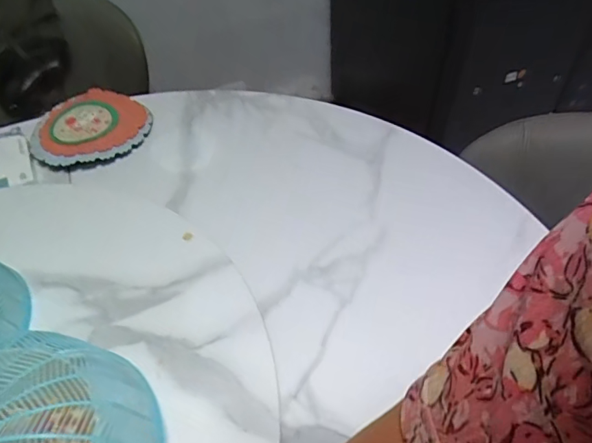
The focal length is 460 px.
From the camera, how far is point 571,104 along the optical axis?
127.4cm

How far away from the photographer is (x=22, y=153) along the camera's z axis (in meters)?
0.771

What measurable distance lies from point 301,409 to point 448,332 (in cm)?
20.9

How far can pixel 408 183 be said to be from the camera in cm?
72.6

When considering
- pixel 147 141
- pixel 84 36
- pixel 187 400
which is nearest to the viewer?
pixel 187 400

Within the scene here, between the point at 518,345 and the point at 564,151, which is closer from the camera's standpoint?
the point at 518,345

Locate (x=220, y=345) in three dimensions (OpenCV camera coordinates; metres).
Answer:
(-0.082, 0.134, 0.499)

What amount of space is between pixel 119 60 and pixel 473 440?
4.096ft

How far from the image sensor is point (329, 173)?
0.738m

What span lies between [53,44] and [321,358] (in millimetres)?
1011

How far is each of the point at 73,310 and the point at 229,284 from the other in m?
0.185

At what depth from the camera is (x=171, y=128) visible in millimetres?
811

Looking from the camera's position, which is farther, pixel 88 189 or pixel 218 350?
pixel 88 189

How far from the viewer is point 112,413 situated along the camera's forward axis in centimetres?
36.8

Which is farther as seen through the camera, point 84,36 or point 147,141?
point 84,36

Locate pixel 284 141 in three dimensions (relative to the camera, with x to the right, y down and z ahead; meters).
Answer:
(-0.019, -0.135, 0.778)

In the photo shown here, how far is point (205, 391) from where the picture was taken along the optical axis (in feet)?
1.526

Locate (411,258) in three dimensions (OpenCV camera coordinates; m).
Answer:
(0.157, 0.050, 0.625)

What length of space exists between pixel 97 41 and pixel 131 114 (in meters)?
0.468

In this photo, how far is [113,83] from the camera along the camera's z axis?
4.092ft

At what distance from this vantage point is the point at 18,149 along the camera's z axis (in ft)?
2.554

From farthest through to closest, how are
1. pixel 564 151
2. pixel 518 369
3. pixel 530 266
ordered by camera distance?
pixel 564 151
pixel 530 266
pixel 518 369

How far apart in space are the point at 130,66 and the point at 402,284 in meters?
0.973
